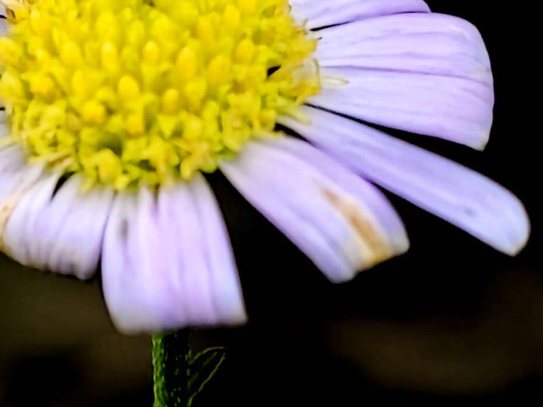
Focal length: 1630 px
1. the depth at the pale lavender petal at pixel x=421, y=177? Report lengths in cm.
6.5 cm
